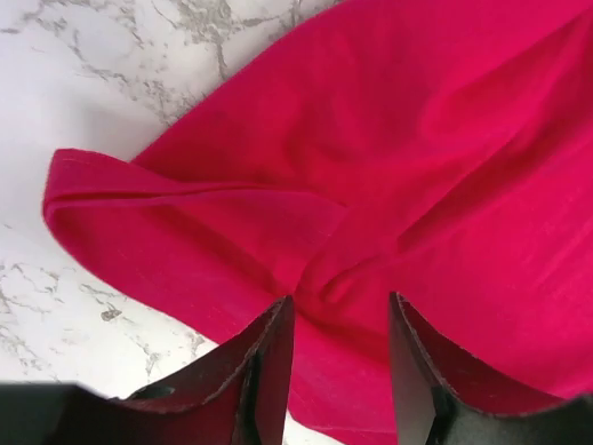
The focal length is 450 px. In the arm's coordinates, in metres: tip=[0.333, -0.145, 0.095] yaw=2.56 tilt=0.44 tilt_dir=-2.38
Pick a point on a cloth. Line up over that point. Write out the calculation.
Cloth: at (470, 143)
Going straight down, the gripper lands at: (324, 228)
Offset right in the picture: about 0.064 m
Offset up in the picture: about 0.039 m
Picture right, in the arm's axes = (cos(yaw), sin(yaw)) = (cos(2.56), sin(2.56)) = (-0.836, 0.549)
Picture up, in the arm's axes = (-sin(yaw), cos(yaw)) = (-0.549, -0.836)
Move = offset right * picture right + offset up * picture up = 0.064 * (-0.836, 0.549) + 0.039 * (-0.549, -0.836) = (-0.075, 0.003) m
Target = tip + move = (0.333, -0.145) + (-0.075, 0.003) = (0.258, -0.142) m
Distance to move = sqrt((-0.075)^2 + 0.003^2) = 0.075 m
Lined up before the move (within 0.02 m)? 0.075 >= 0.02, so no
